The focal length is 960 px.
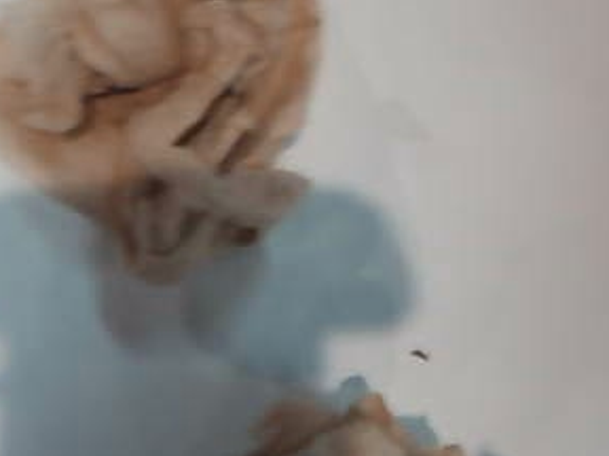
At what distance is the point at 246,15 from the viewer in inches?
6.20

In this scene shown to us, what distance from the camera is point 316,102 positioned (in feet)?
0.601

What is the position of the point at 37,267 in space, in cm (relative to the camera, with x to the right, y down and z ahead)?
(-4.8, 0.7, 17.2)

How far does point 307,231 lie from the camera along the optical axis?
0.572ft

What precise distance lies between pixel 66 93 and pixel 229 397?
5.9 centimetres

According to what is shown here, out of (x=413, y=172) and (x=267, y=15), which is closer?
(x=267, y=15)

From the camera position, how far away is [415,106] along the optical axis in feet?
0.600

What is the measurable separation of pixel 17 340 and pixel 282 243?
1.93 inches

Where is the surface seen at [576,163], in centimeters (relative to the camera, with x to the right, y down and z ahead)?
(5.1, -1.2, 17.9)

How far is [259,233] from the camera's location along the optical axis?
0.172 metres

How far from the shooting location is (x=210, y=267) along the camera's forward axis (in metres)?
0.172

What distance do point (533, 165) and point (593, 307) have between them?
0.092 ft

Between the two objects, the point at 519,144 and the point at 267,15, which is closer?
the point at 267,15

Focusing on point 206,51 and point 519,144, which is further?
point 519,144

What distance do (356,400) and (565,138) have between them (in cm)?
6.3

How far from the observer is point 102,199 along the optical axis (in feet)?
0.556

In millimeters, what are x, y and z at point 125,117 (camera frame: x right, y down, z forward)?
(-32, -20, 171)

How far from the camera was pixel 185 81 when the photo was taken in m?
0.161

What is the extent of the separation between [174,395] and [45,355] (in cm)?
2.4

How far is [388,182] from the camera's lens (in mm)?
178

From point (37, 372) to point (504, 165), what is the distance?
0.301ft
